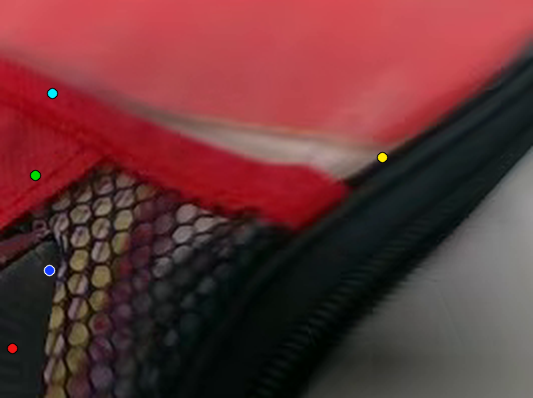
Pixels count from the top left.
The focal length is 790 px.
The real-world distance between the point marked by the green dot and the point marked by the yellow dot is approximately 67 mm.
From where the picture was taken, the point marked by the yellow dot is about 144 mm away.
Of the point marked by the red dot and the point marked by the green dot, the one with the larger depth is the point marked by the green dot.
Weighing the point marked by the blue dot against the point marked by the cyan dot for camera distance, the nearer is the point marked by the blue dot.
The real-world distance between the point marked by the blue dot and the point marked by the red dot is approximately 18 mm.
